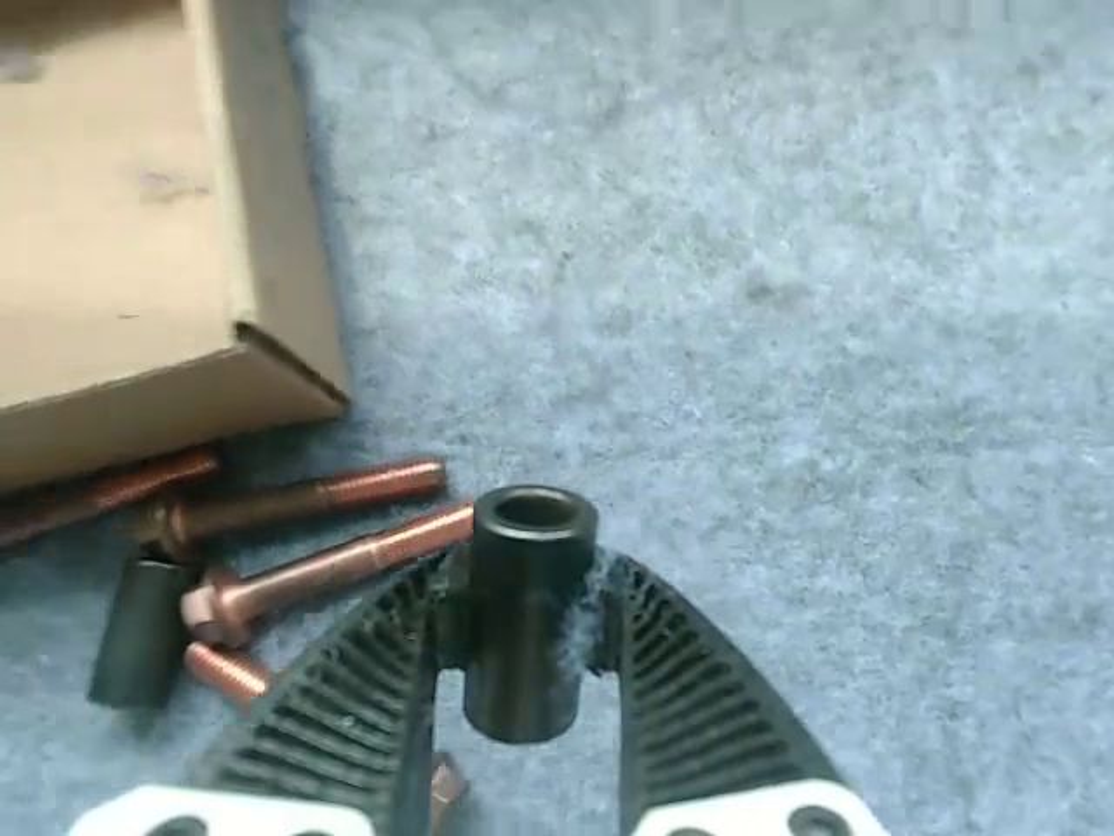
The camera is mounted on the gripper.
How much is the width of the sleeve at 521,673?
It's about 2.4 centimeters across.

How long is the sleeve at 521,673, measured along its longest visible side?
Probably 3.8 centimeters.

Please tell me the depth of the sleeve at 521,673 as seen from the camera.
It's roughly 11.3 centimeters from the lens.

